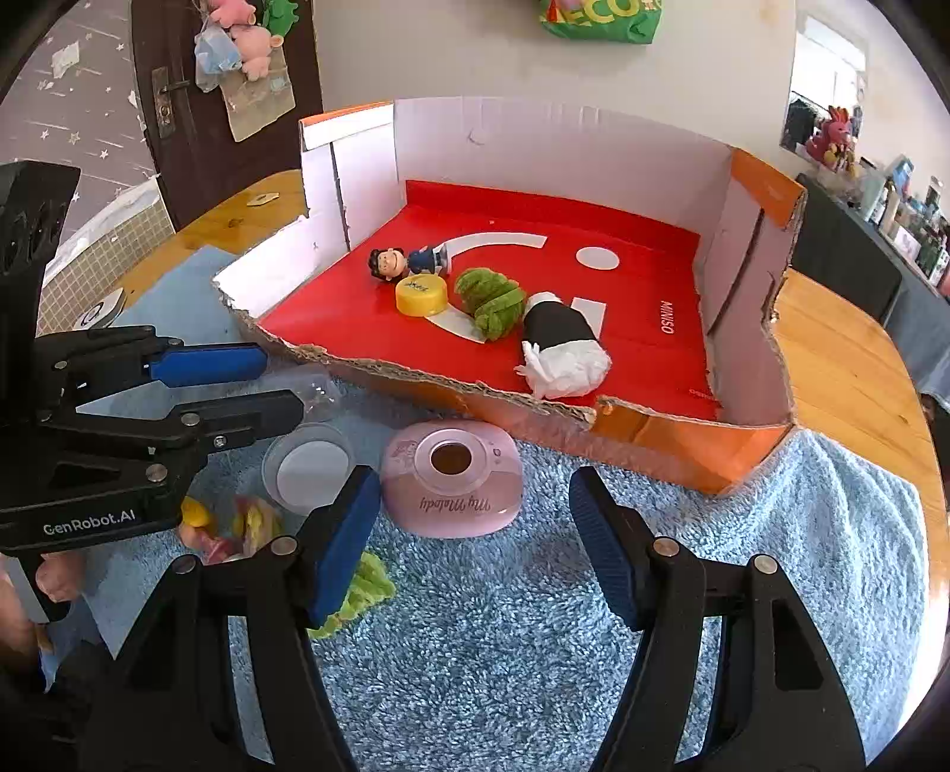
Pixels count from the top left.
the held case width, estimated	Can't see any held case.
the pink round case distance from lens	10.7 centimeters.
